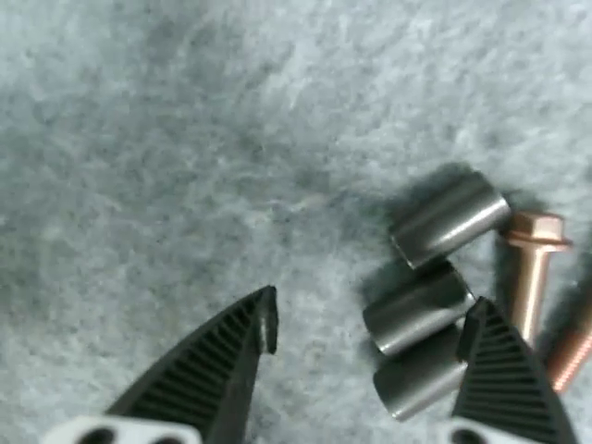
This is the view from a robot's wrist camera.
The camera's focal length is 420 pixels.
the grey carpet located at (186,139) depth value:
15.9 centimetres
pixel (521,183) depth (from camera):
13.5 centimetres
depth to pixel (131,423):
7.0 centimetres
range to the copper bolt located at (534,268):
12.8 centimetres
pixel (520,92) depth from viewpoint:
13.2 centimetres
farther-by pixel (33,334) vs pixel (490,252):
4.6 centimetres
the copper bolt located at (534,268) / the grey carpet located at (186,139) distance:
12.8 centimetres
